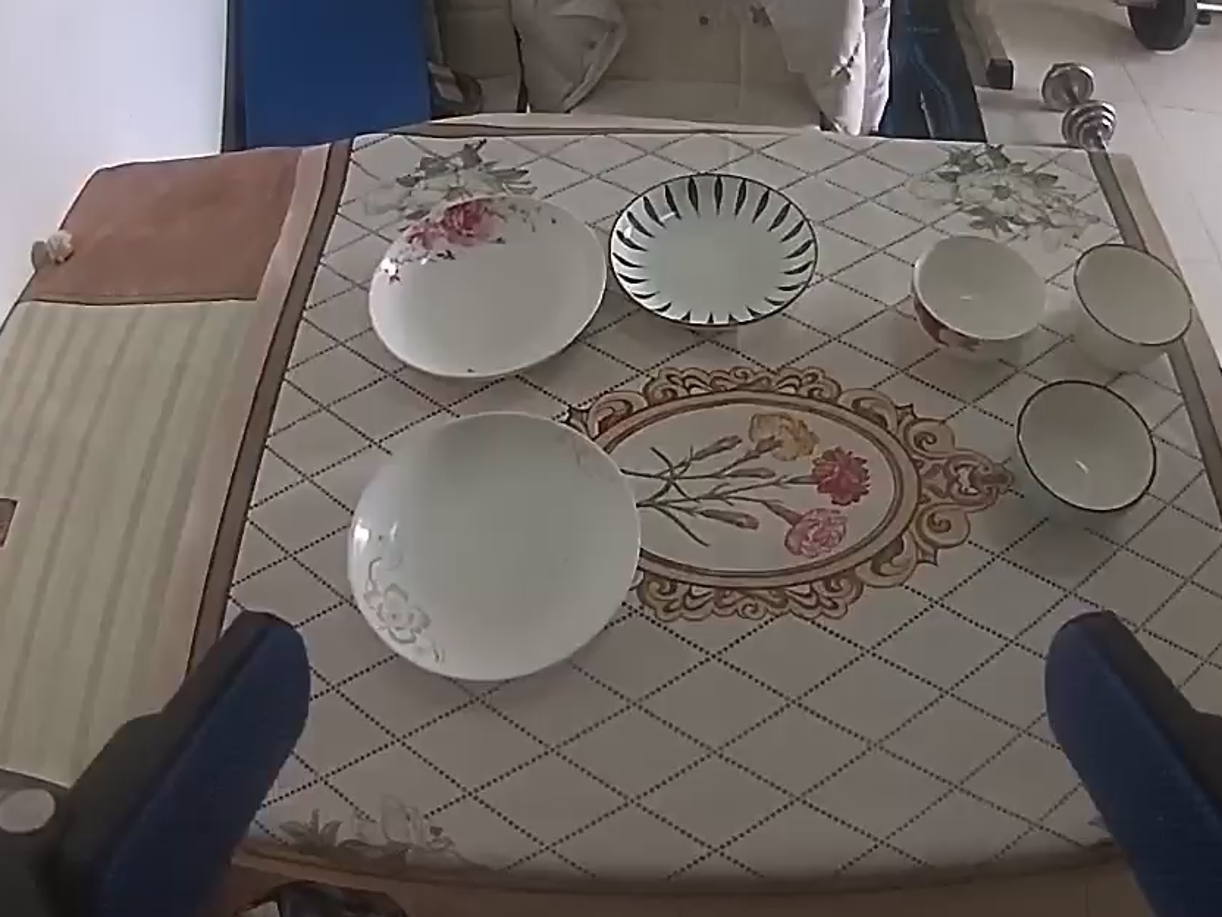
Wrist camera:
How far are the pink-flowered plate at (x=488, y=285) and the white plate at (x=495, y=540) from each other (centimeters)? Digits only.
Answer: 23.1
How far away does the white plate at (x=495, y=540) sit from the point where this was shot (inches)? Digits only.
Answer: 23.3
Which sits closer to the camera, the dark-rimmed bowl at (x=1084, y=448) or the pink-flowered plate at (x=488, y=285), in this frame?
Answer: dark-rimmed bowl
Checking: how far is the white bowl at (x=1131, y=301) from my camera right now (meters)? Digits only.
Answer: 0.677
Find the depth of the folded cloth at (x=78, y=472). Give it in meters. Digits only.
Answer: 0.627
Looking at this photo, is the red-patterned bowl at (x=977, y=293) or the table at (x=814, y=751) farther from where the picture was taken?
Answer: red-patterned bowl
